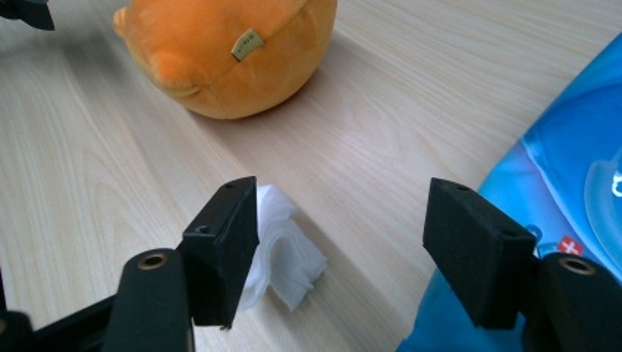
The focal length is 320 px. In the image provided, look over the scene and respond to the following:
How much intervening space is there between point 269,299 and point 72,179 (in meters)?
0.176

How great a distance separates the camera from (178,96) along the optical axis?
0.189 metres

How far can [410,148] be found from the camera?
20.8 cm

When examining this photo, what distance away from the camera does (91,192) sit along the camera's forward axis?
0.220m

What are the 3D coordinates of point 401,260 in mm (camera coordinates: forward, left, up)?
(168, -48, -44)

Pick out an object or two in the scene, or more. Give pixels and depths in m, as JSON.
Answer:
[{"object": "pack", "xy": [558, 169], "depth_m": 0.124}, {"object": "tissue", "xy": [286, 248], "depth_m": 0.165}]

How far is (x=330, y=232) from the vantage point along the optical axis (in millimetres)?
182

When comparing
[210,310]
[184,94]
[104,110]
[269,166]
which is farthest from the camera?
[104,110]

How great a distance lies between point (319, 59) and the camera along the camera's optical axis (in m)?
0.221

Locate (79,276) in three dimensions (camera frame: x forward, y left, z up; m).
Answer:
(0.185, 0.135, -0.059)

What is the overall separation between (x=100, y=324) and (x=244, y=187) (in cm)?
4.8

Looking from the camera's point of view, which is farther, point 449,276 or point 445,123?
point 445,123

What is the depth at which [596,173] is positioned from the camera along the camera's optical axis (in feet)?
0.389

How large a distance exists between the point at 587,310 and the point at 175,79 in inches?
7.37

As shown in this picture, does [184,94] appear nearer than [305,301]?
No

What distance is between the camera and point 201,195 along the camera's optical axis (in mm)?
208

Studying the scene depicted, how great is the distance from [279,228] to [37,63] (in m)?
0.345

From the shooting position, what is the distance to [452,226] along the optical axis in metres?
0.087
